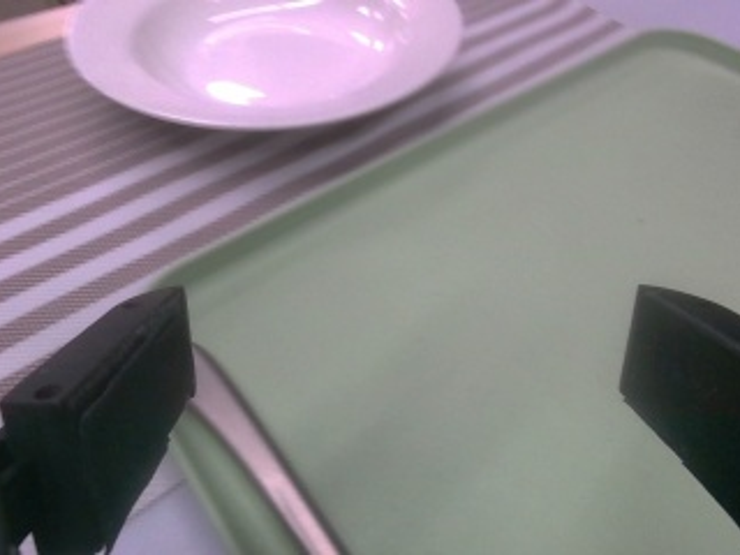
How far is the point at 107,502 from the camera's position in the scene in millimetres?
62

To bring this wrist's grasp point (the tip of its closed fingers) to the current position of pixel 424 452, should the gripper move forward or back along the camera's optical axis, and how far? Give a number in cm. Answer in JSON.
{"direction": "forward", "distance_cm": 4.9}

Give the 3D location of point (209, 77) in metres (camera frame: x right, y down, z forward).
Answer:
(-0.092, -0.115, 0.284)

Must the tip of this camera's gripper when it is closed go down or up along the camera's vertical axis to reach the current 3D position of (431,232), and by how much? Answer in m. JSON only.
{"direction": "up", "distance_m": 0.027}

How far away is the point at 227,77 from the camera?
287 mm

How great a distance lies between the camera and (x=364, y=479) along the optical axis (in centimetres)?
15.7

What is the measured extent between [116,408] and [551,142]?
0.830 feet

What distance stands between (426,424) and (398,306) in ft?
0.156

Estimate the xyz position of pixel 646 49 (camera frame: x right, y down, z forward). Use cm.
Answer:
(17.7, -14.7, 32.5)

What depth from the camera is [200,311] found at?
190 millimetres

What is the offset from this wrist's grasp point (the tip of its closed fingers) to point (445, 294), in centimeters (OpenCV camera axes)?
(2.3, -0.1, 8.7)

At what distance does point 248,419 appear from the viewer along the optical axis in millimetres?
164

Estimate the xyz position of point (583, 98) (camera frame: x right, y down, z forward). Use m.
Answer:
(0.123, -0.103, 0.291)

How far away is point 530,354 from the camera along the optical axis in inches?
7.34

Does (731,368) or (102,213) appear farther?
(102,213)

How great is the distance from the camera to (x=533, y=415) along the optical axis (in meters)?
0.172

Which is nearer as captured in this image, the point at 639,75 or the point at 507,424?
the point at 507,424

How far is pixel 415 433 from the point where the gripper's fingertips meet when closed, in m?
0.069

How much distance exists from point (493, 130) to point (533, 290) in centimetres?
10.2

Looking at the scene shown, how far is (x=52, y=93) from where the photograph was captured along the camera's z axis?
27.8 centimetres

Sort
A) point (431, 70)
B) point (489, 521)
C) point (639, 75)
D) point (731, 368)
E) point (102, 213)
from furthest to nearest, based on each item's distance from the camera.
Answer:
point (639, 75) > point (431, 70) > point (102, 213) > point (489, 521) > point (731, 368)

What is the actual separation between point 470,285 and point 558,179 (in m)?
0.084

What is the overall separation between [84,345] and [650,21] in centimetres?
43.8

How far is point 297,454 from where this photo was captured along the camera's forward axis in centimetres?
16.0

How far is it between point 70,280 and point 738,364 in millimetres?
216

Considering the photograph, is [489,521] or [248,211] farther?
[248,211]

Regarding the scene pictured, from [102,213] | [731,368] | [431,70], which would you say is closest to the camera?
[731,368]
